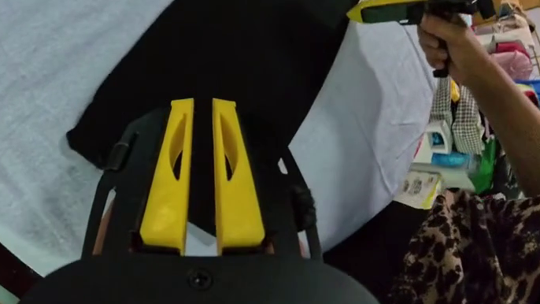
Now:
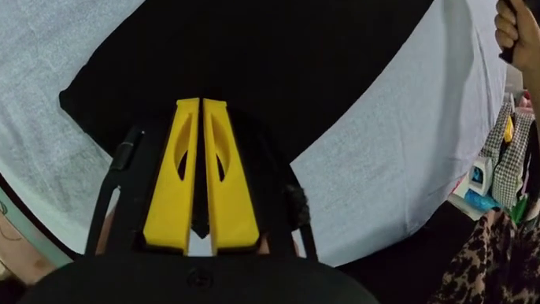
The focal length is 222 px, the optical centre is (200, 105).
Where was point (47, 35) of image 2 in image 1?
[43, 79]
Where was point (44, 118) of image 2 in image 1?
[47, 164]
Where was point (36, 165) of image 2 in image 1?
[42, 217]
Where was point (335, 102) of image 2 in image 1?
[302, 101]
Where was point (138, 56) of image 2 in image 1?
[139, 89]
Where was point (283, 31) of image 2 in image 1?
[253, 54]
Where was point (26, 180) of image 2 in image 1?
[31, 237]
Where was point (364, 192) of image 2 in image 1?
[343, 169]
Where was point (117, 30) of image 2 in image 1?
[116, 68]
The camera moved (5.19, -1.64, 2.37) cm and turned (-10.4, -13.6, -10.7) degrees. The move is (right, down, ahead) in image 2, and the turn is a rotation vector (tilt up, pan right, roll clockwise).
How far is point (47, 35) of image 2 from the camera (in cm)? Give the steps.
Match in image 1: (43, 79)
Lens distortion: too large to triangulate
Depth ≈ 17.8 cm
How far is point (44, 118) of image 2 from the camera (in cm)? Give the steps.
Match in image 1: (47, 164)
Lens distortion: too large to triangulate
Depth ≈ 18.9 cm
